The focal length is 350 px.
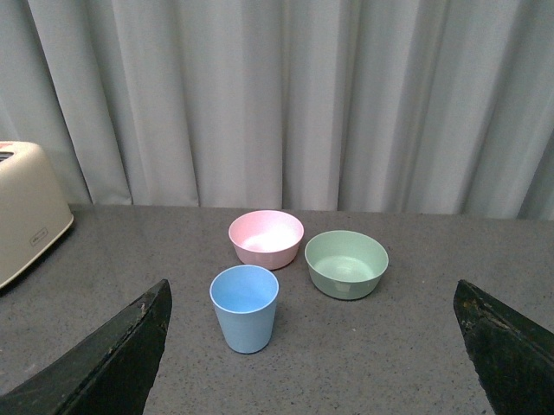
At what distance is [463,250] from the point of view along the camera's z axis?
1.934 ft

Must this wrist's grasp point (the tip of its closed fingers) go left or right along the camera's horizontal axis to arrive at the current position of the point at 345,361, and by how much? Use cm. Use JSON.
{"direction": "right", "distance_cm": 7.2}

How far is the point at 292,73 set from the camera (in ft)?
1.978

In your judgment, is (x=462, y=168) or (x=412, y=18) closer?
(x=412, y=18)

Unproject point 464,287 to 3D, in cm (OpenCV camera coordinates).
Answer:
(5.2, 2.1, 9.6)

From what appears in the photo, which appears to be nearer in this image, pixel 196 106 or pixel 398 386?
pixel 398 386

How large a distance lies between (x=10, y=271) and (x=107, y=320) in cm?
18.1

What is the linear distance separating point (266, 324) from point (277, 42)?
438 mm

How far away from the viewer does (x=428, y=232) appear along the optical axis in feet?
2.096

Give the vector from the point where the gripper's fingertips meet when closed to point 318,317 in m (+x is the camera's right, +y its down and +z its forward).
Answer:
(0.047, 0.119, 0.358)

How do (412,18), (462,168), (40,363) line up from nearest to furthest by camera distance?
(40,363)
(412,18)
(462,168)

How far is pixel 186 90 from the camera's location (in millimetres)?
612

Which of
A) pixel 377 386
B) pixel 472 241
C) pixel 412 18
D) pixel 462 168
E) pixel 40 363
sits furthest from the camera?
pixel 462 168

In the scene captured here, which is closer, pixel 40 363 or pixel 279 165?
pixel 40 363

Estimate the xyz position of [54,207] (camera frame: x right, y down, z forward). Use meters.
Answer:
(-0.382, -0.008, 0.584)

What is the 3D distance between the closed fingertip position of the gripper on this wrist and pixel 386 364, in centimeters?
35.5

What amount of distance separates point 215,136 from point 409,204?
1.415 feet

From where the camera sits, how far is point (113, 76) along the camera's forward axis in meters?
0.601

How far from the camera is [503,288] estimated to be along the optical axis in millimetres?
507

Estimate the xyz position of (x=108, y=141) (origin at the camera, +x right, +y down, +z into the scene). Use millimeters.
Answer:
(-318, -133, 646)

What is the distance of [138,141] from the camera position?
63.1cm

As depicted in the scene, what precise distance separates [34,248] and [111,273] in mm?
131

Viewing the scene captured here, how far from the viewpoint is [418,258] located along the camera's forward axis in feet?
1.862

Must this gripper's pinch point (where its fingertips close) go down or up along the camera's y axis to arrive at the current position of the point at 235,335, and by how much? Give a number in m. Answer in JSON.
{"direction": "down", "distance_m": 0.117}

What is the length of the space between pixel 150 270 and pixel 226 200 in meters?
0.232

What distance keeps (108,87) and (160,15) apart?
17.1cm

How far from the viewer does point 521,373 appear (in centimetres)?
7.5
